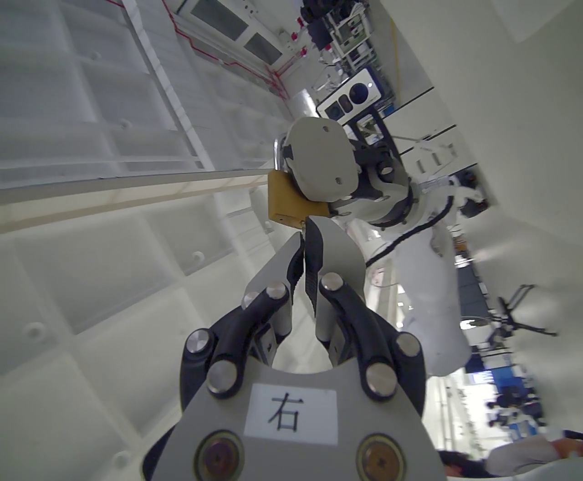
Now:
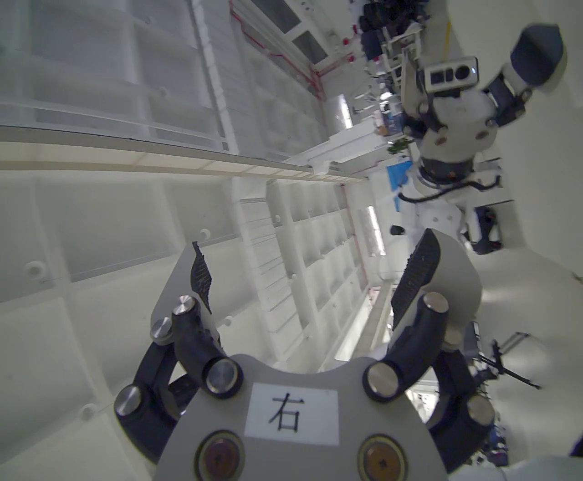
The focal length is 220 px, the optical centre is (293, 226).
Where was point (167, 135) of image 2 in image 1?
[138, 166]
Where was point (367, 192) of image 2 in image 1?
hidden
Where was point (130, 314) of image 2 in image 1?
[139, 354]
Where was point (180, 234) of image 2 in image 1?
[173, 262]
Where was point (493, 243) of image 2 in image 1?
[479, 203]
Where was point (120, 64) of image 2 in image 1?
[75, 107]
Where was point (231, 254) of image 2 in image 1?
[228, 270]
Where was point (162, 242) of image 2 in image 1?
[156, 274]
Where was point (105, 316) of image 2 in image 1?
[115, 361]
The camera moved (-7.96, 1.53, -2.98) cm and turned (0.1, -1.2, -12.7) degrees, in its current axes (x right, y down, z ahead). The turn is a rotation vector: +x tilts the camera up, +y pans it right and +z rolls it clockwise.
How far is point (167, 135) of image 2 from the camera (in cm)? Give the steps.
Match in image 1: (138, 166)
Lens distortion: too large to triangulate
Estimated depth ≈ 286.3 cm
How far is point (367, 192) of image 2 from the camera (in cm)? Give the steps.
Match in image 1: hidden, so can't triangulate
Estimated depth ≈ 656.9 cm
